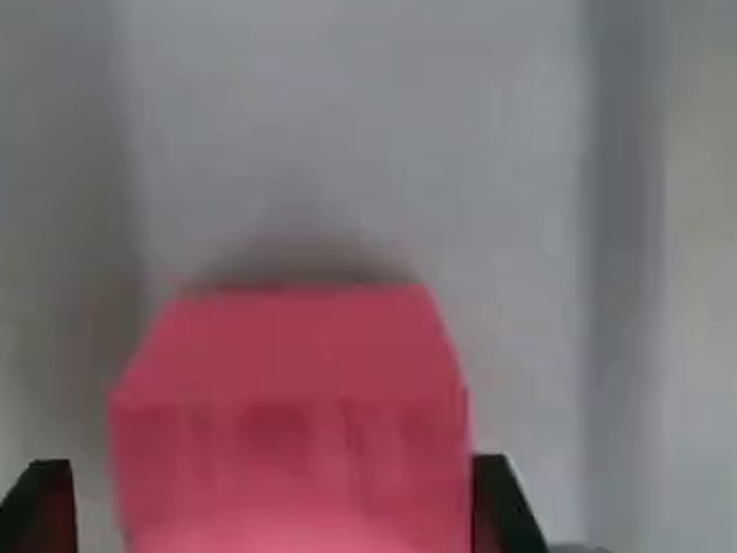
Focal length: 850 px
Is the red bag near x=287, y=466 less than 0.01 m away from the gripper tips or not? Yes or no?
No.
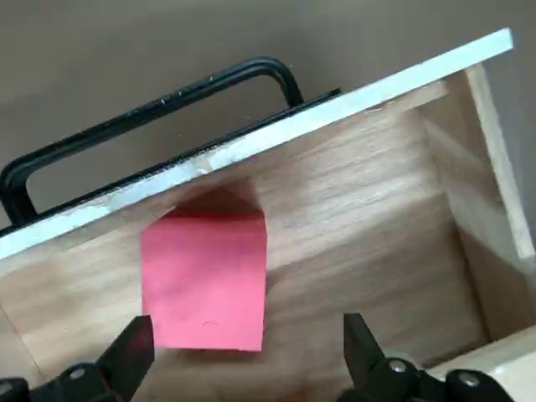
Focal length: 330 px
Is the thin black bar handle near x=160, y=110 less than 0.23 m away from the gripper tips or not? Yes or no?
Yes.
